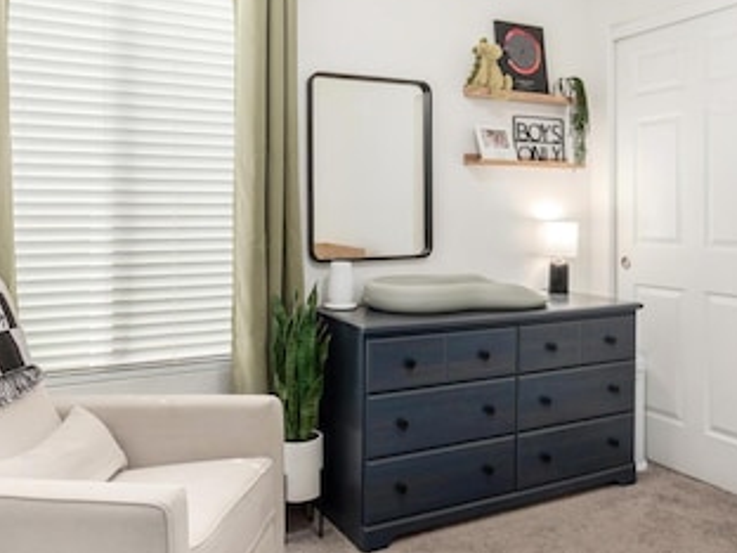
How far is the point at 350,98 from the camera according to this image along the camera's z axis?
9.75ft

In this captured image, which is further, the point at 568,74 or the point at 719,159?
the point at 568,74

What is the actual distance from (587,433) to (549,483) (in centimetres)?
26

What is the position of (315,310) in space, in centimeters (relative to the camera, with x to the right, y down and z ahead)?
(-19, 12, 271)

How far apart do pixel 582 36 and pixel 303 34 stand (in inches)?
61.0

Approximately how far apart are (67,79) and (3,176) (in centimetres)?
46

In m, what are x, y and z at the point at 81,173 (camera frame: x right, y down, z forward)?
(-1.01, -0.37, 2.58)

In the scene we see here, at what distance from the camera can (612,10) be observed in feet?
11.1

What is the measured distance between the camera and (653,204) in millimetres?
3264

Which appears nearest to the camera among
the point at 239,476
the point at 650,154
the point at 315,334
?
the point at 239,476

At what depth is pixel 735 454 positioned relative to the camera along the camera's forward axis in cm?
299

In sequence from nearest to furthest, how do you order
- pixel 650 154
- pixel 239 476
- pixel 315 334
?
pixel 239 476
pixel 315 334
pixel 650 154

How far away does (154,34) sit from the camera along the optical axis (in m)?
2.64

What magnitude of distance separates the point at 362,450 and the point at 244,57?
4.86ft

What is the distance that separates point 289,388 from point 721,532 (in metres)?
1.66

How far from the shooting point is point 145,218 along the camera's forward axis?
2697 millimetres

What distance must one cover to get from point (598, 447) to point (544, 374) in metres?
0.44

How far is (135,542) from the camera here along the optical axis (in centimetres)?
147

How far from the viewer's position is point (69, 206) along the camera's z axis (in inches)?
101

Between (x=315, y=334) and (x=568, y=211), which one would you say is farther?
(x=568, y=211)

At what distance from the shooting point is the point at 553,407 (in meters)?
2.88

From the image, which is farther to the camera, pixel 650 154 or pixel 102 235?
pixel 650 154

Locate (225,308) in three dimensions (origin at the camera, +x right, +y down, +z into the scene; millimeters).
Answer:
(-554, 115, 2865)
